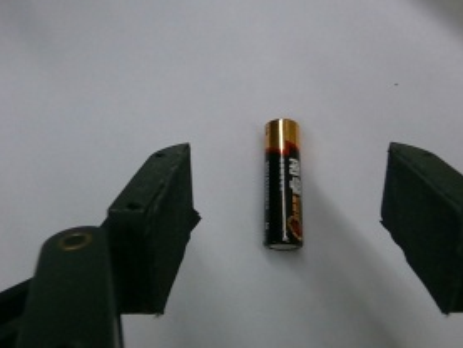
<question>Whats the length of the black-and-gold cylindrical battery at (281,214)
(Unit: cm) Round it.</question>
<answer>5 centimeters</answer>
<question>Does the black-and-gold cylindrical battery at (281,214) fit in 3 centimeters of space side to side?</question>
<answer>yes</answer>
<question>Let me know the depth of the black-and-gold cylindrical battery at (281,214). (Unit: cm) Round it.</question>
<answer>13 centimeters</answer>
